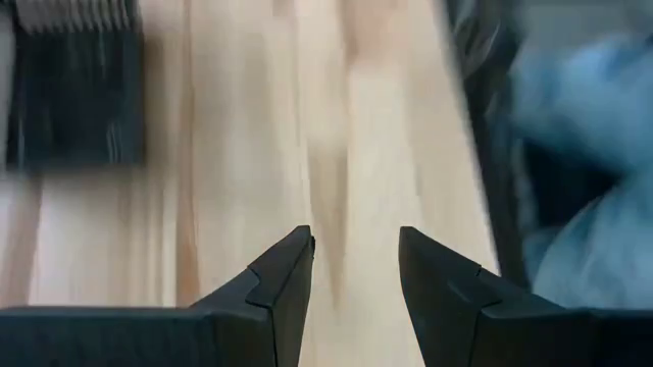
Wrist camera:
**What is the range offset of point 443,68 behind point 22,304? Roughly is fine.**
Roughly 0.09 metres.

**How far away from the viewer does point 341,18 sit? Roughly is fine.**
Roughly 0.29 metres.

**Based on this photo, what's the distance between point 341,18 and point 255,117? Roughly is fine.**
Roughly 0.12 metres.

